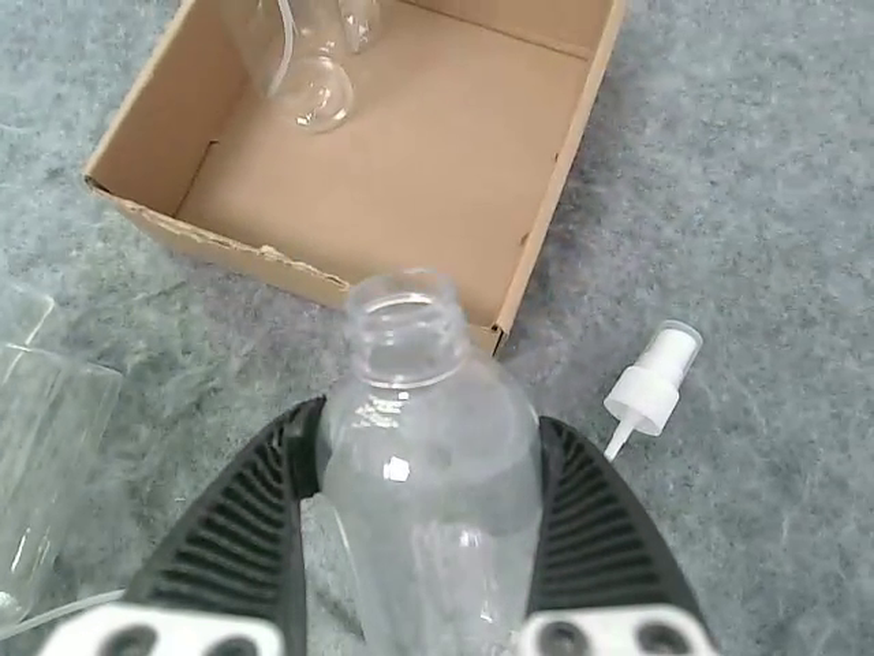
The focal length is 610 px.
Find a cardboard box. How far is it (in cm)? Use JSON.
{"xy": [411, 179], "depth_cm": 28.4}
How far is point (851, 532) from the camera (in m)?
0.24
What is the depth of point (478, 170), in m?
0.28
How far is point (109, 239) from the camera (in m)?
0.27
